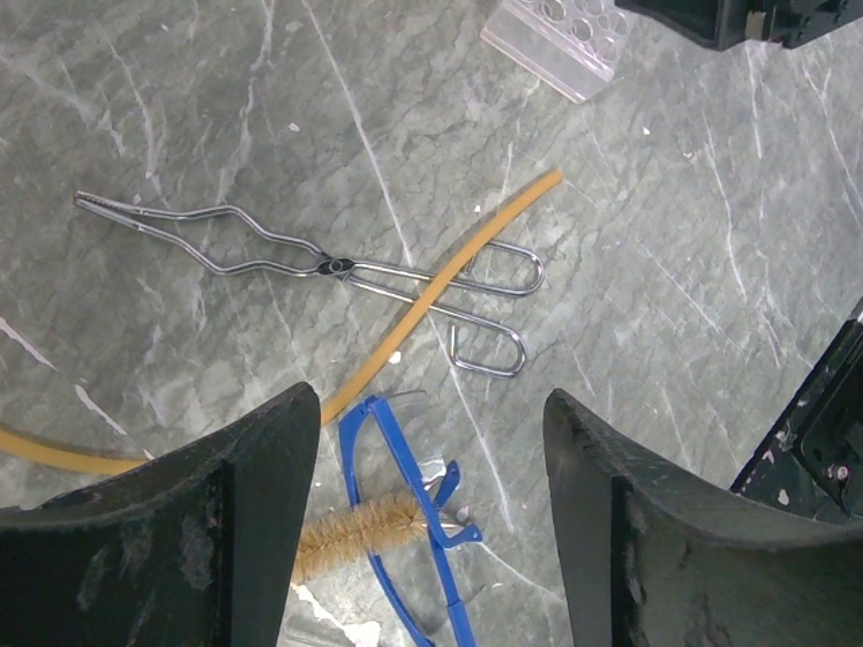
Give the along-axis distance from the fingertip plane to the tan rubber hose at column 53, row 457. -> 0.034 meters
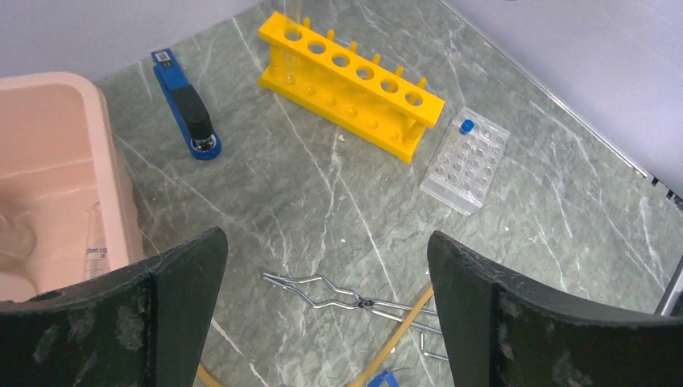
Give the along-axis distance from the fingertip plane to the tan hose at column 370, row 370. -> 0.007 meters
